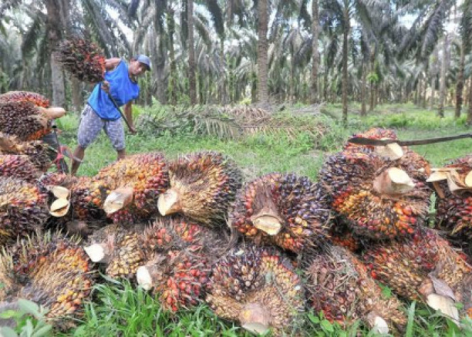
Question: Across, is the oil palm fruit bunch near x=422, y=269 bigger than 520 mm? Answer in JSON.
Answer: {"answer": false}

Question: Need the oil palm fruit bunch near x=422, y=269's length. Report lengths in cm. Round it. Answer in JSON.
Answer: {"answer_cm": 52}

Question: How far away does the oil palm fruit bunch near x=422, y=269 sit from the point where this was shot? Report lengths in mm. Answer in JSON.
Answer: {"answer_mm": 2234}

